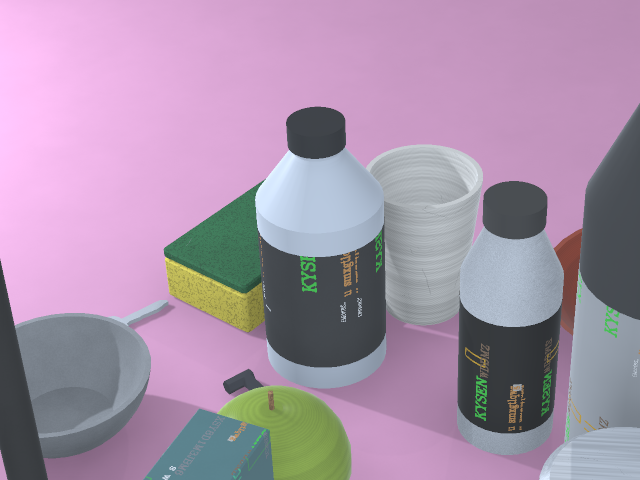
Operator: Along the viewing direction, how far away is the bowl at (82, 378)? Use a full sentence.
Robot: The camera is separated from the bowl at (82, 378) by 758 mm.
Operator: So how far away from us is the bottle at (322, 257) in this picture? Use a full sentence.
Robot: The picture puts the bottle at (322, 257) at a depth of 703 mm.
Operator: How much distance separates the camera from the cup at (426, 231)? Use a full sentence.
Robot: The range from the camera to the cup at (426, 231) is 747 mm.
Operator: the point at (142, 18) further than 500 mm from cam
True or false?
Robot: True.
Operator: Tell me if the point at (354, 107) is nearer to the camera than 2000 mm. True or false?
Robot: True.
